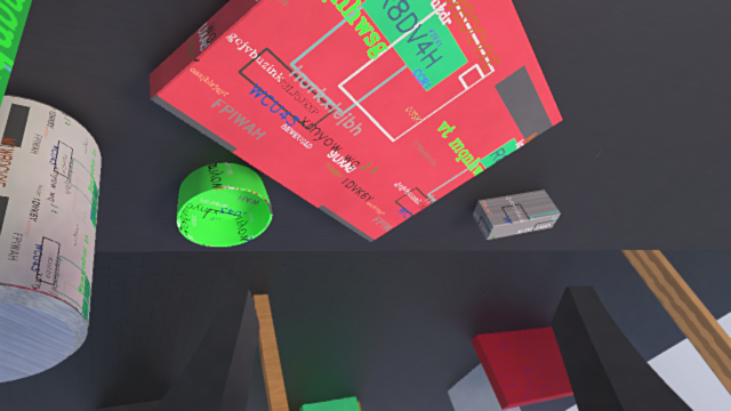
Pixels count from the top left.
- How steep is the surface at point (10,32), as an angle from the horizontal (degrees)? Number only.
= 90
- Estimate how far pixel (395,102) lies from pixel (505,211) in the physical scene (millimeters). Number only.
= 176
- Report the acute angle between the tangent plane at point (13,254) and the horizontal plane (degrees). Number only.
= 90
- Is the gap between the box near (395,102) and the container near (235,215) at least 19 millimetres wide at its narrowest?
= No
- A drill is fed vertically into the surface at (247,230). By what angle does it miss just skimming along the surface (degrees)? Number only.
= 5
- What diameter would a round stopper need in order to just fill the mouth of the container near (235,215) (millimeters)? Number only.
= 54
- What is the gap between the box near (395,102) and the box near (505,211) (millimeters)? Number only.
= 63
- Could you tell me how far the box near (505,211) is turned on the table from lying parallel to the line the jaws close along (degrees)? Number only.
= 7
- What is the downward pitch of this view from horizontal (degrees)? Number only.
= 37
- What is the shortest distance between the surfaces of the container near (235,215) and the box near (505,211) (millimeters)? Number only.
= 180
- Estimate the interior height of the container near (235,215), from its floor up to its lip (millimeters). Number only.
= 20
